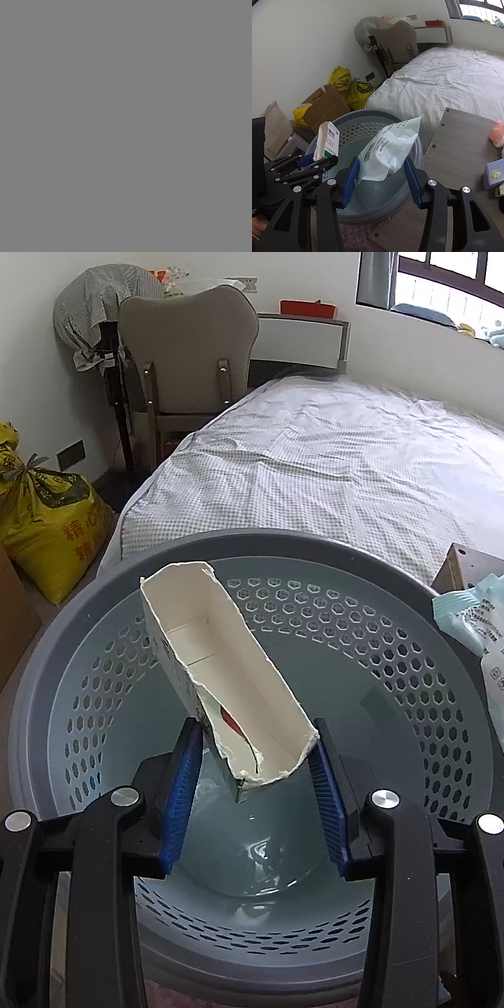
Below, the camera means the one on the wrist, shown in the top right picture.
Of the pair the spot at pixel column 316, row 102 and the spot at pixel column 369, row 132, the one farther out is the spot at pixel column 316, row 102.
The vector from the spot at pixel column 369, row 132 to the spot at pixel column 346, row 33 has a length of 1410 millimetres.
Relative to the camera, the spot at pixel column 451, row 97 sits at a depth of 402 millimetres.
